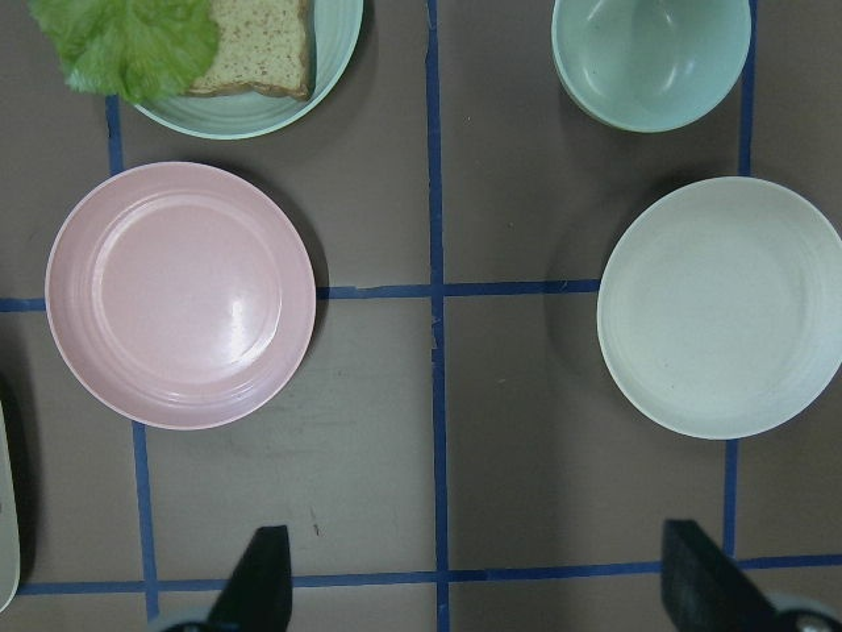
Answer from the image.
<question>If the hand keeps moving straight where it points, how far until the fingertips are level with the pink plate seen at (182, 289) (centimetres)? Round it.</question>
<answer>32</answer>
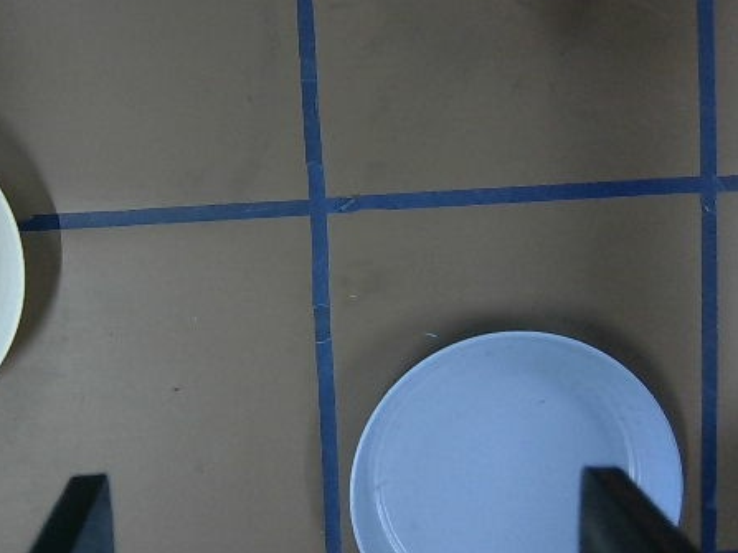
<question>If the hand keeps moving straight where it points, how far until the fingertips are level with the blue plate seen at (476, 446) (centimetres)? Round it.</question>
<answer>30</answer>
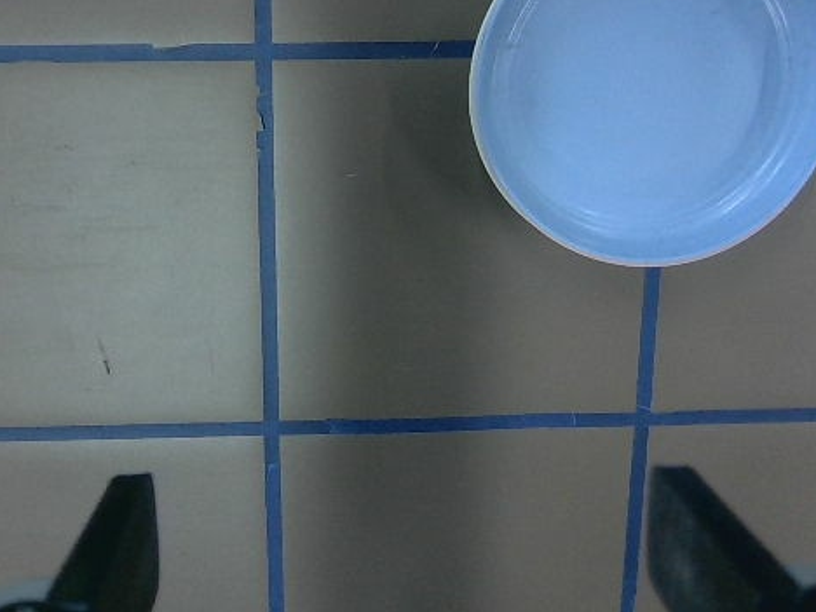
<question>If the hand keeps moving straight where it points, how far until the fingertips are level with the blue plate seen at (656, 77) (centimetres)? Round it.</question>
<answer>33</answer>
